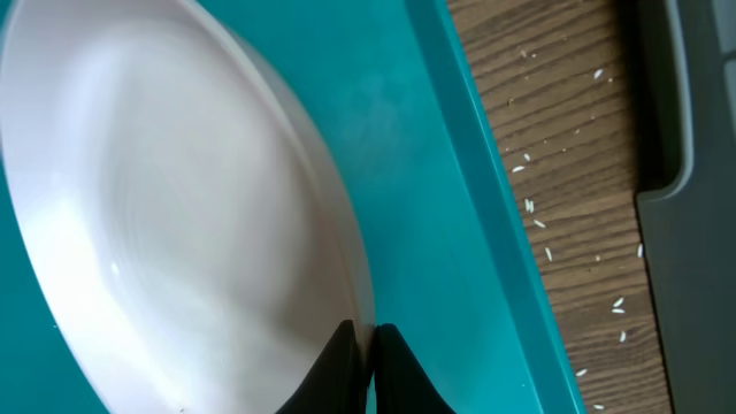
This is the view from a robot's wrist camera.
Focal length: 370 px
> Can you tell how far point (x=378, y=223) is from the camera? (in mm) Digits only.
195
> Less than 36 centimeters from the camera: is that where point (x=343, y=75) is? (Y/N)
Y
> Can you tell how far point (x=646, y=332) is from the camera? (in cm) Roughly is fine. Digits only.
20
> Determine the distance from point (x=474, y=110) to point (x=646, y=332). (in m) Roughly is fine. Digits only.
0.15
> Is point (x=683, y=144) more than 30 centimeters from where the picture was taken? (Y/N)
N
